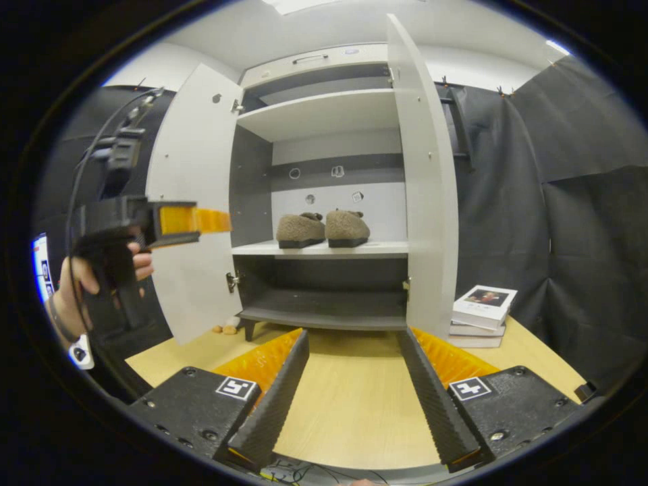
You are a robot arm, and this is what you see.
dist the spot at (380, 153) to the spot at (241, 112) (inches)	19.8
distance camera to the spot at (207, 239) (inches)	19.1
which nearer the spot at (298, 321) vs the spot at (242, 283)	spot at (298, 321)
